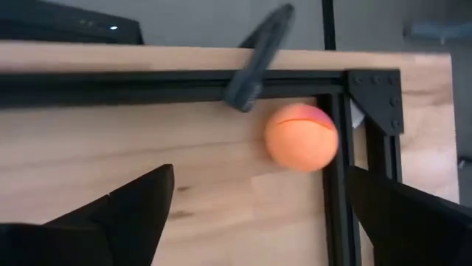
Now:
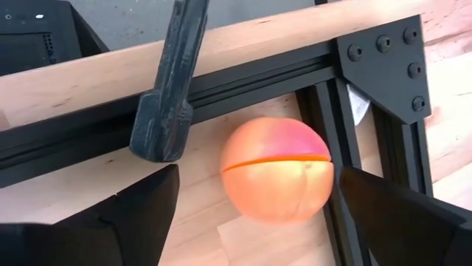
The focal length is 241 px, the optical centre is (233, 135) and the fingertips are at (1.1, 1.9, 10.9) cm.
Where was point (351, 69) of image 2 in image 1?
[354, 89]
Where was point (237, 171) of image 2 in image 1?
[282, 125]
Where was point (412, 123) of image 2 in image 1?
[391, 135]
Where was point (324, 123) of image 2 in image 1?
[333, 120]
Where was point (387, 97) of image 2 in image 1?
[376, 114]
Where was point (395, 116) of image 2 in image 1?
[380, 128]
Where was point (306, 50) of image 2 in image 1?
[328, 71]
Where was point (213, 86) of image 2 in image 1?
[274, 78]
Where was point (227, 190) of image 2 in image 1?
[269, 141]
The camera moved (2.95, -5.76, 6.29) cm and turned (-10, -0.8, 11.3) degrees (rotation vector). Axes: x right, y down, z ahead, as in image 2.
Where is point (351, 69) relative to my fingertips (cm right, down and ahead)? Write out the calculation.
Match in image 1: (354, 89)
Lens distortion: small
With the camera's turn undone = (354, 89) rotated by (10, 0.8, -11.3) degrees = (349, 18)
Disparity in y = 18 - 69 = -51 px
Pixels from centre = 18 - 135 = -117 px
Depth = (focal length * move down - pixels from centre * move ahead) / disparity = (241 * (-5.76) - (-117) * 6.29) / (-51) = (-1388.16 - (-735.93)) / (-51) = -652.23 / (-51) = 12.8 cm
Right of the camera = (x - centre x) * depth / focal length = (351 - 233) * 12.8 / 241 = 6.3 cm
Down from the camera = (y - centre y) * depth / focal length = (69 - 135) * 12.8 / 241 = -3.5 cm
Offset = (right, down, depth) - fingertips = (6.3, -3.5, 12.8) - (1.1, 1.9, 10.9) = (5.2, -5.4, 1.9) cm
If I closed now, would that point be between the fingertips? no
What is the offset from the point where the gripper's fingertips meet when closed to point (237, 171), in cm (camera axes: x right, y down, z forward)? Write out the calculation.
Match in image 1: (282, 125)
Lens distortion: small
With the camera's turn undone = (282, 125) rotated by (10, 0.8, -11.3) degrees = (280, 72)
Disparity in y = 72 - 171 = -99 px
Pixels from centre = 72 - 135 = -63 px
Depth = (focal length * move down - pixels from centre * move ahead) / disparity = (241 * (-5.76) - (-63) * 6.29) / (-99) = (-1388.16 - (-396.27)) / (-99) = -991.89 / (-99) = 10.0 cm
Right of the camera = (x - centre x) * depth / focal length = (237 - 233) * 10.0 / 241 = 0.2 cm
Down from the camera = (y - centre y) * depth / focal length = (171 - 135) * 10.0 / 241 = 1.5 cm
Offset = (right, down, depth) - fingertips = (0.2, 1.5, 10.0) - (1.1, 1.9, 10.9) = (-0.9, -0.4, -0.9) cm
If I closed now, would that point be between the fingertips? yes
